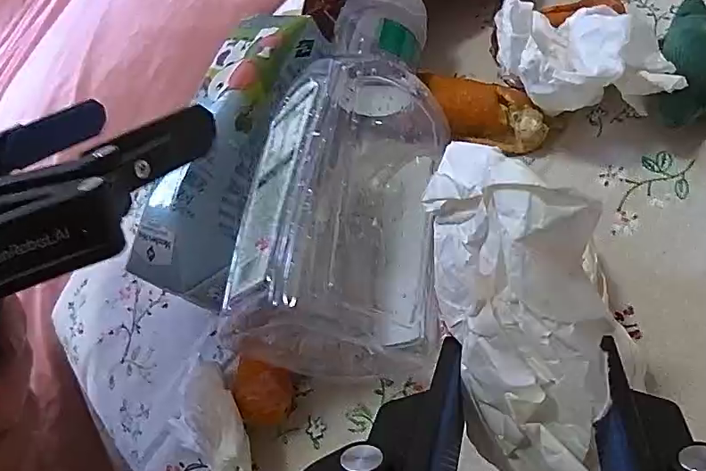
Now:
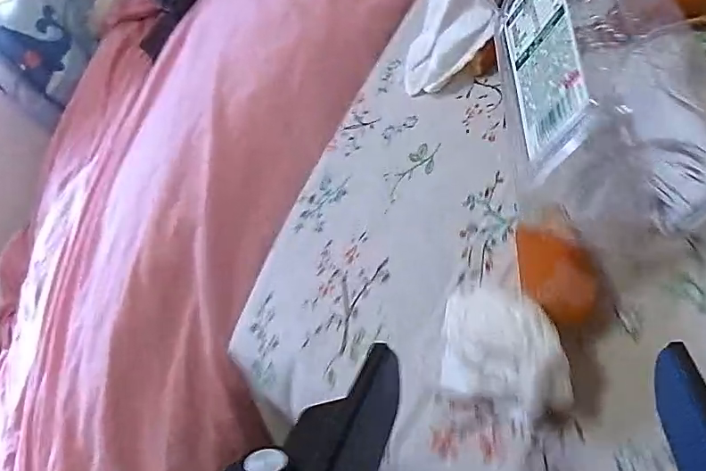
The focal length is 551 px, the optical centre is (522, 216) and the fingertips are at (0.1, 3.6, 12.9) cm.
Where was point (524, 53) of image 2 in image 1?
[264, 175]
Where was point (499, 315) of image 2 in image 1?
[213, 396]
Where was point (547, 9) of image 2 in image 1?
[290, 140]
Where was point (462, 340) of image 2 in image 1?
[186, 404]
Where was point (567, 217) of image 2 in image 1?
[266, 345]
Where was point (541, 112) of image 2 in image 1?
[245, 258]
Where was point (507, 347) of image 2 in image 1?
[209, 429]
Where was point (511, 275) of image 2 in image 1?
[230, 365]
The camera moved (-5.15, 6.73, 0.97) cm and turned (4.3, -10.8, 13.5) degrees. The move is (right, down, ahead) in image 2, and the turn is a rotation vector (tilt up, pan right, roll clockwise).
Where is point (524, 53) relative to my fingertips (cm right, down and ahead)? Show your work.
Match in image 1: (264, 175)
Lens distortion: large, but it has little effect on this depth
Corrected for the turn = (264, 175) rotated by (-4.3, 10.8, -13.5) degrees = (383, 263)
Parallax in y = 263 - 53 = 210 px
Pixels from centre = 263 - 216 = 47 px
Depth = (focal length * move down - pixels from centre * move ahead) / parallax = (551 * 6.73 - 47 * 0.97) / 210 = (3708.23 - 45.59) / 210 = 3662.64 / 210 = 17.4 cm
Right of the camera ≈ 0.1 cm
Down from the camera ≈ -5.3 cm
Offset = (right, down, depth) - fingertips = (0.1, -5.3, 17.4) - (0.1, 3.6, 12.9) = (0.0, -8.9, 4.5) cm
Would the fingertips close on that exact spot? no
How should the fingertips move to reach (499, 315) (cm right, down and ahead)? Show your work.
Match in image 1: (213, 396)
Lens distortion: too large to triangulate
Estimated depth ≈ 16.9 cm
Right of the camera = (x - centre x) * depth / focal length = (499 - 522) * 16.9 / 551 = -0.7 cm
Down from the camera = (y - centre y) * depth / focal length = (315 - 216) * 16.9 / 551 = 3.0 cm
Offset = (right, down, depth) - fingertips = (-0.7, 3.0, 16.9) - (0.1, 3.6, 12.9) = (-0.8, -0.6, 4.0) cm
Would the fingertips close on that exact spot? no
